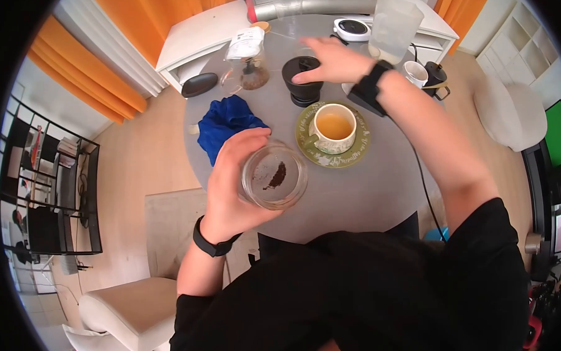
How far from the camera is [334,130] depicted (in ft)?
1.28

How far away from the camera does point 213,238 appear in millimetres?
237

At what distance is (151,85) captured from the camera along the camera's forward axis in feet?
3.83

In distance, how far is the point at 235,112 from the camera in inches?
16.17

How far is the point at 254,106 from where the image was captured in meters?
0.47

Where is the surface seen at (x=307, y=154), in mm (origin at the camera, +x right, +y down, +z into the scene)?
(54, -43, 390)

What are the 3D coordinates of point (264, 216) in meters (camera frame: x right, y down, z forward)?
(-0.020, 0.050, 0.231)

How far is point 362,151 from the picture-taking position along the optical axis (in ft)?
1.25

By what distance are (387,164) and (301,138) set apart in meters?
0.21

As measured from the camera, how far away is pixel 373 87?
0.22 m

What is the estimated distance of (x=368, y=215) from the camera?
371 mm

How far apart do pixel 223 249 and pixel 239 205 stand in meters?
0.09

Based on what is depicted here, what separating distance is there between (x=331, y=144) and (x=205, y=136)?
26.3 centimetres

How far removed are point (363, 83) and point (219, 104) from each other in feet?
1.05

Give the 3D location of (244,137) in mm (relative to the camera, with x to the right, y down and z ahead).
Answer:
(-39, -42, 207)

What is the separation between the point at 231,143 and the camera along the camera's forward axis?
0.20m
